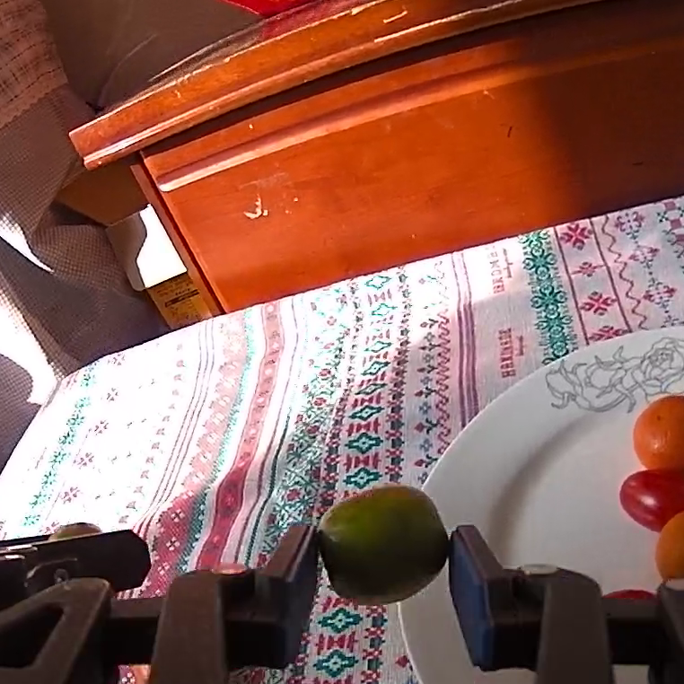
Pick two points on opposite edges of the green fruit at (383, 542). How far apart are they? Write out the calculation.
Real size ≈ 2.5 cm
Edges: (365, 492), (403, 598)
Size in pixels = √((403 - 365)² + (598 - 492)²) = 113 px
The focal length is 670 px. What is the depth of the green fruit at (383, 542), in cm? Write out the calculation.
Distance from the camera = focal length · real size / size in pixels = 670 · 2.5 / 113 = 14.8 cm
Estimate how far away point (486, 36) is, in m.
0.31
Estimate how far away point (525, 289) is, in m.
0.35
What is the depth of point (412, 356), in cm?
33.8
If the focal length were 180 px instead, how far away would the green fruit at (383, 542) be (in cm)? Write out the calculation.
Distance from the camera = focal length · real size / size in pixels = 180 · 2.5 / 113 = 4.0 cm
